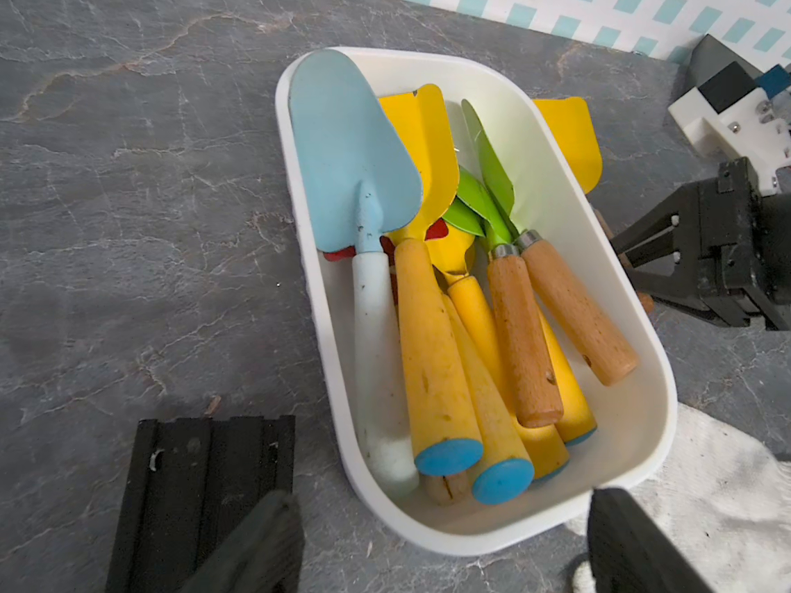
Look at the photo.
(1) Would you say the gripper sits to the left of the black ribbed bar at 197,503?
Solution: no
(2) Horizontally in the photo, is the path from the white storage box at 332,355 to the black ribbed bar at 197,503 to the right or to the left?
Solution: left
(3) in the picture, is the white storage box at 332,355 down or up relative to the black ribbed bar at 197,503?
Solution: up
